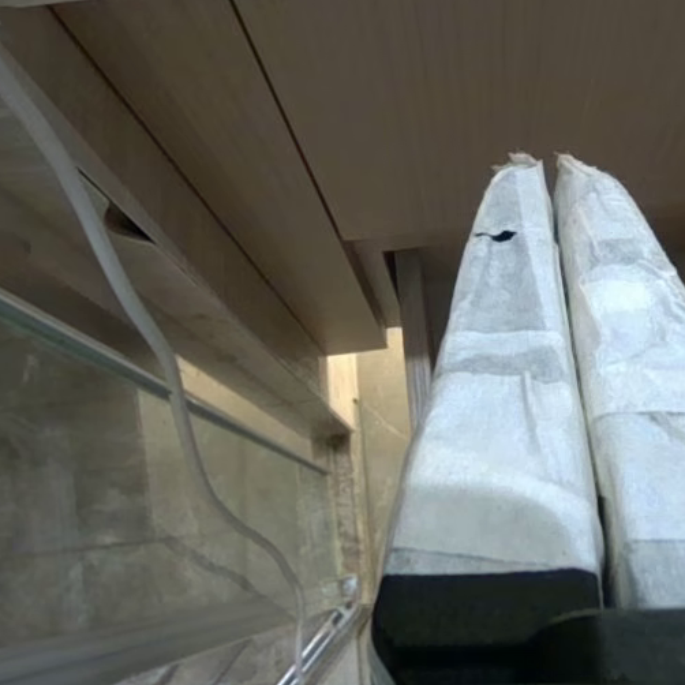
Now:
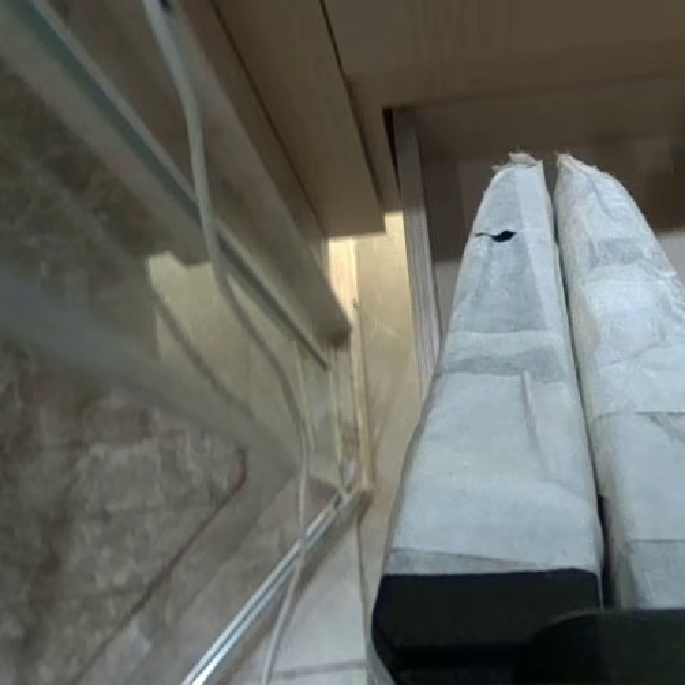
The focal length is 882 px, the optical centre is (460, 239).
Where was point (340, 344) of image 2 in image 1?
[339, 447]
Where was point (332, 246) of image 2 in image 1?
[330, 360]
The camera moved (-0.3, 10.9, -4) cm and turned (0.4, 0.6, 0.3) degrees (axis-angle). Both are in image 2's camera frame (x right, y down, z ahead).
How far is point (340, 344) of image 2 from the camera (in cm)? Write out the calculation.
Same point in image 1: (339, 447)
Lens distortion: small
Corrected for the turn = (339, 447) rotated by (-0.4, -0.6, -0.3) degrees = (330, 454)
Parallax in y = 454 − 344 = 110 px
Pixels from centre = 454 − 239 = 215 px
Depth = (focal length × move down − pixels from centre × move ahead) / parallax = (882 × 10.9 − 215 × (-4)) / 110 = (9613.8 − (-860)) / 110 = 10473.8 / 110 = 95.2 cm
